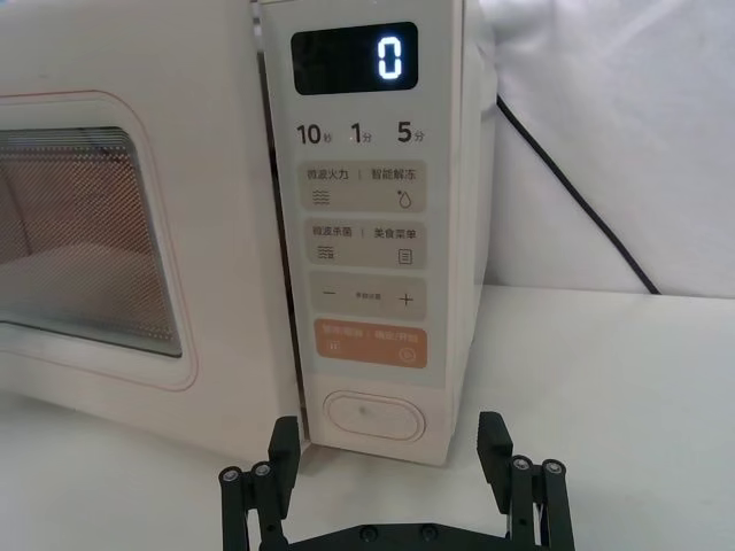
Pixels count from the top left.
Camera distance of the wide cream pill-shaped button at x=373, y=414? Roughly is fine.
roughly 25 centimetres
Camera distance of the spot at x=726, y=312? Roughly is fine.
roughly 42 centimetres
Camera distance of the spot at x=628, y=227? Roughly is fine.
roughly 45 centimetres
